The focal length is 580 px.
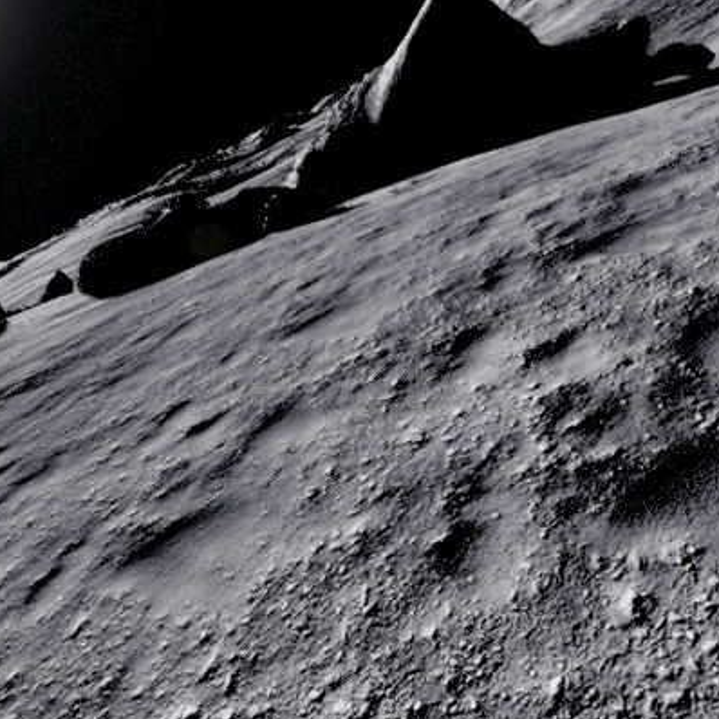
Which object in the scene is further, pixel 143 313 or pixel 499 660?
pixel 143 313

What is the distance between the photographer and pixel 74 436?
8661mm

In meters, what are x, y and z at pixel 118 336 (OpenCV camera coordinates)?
(-5.63, -0.55, 13.10)

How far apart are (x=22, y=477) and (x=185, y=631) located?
532 cm

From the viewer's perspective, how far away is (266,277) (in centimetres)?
1236

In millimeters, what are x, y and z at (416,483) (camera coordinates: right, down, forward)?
(417, 928, 4503)

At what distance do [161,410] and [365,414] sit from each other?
3.73 metres

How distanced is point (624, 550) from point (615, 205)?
5.81 meters

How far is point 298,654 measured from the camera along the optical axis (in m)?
3.61

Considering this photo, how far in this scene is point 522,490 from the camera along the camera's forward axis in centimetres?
400

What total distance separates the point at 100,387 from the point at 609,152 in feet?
33.8

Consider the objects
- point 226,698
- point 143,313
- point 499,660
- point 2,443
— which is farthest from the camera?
point 143,313

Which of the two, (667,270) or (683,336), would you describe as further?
(667,270)

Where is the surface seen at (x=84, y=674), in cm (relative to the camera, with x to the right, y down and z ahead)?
(-201, 227, 422)

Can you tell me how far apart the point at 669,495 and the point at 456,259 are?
213 inches

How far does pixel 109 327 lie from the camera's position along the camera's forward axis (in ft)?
47.5

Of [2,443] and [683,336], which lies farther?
[2,443]

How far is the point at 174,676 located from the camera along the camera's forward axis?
3859 millimetres

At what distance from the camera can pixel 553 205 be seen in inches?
345

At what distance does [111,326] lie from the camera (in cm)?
1458

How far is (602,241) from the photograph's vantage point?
6996mm

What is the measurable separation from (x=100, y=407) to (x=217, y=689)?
6.75 metres

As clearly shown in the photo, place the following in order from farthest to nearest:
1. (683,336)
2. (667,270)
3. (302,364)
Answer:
(302,364) > (667,270) > (683,336)
